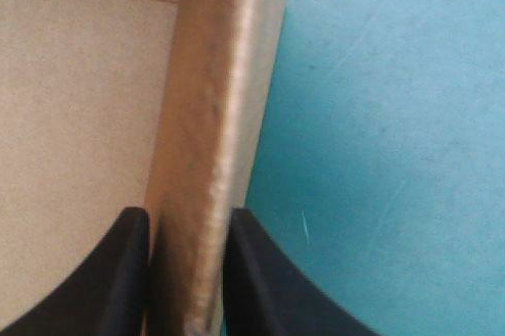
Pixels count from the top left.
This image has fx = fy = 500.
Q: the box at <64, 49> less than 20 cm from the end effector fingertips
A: yes
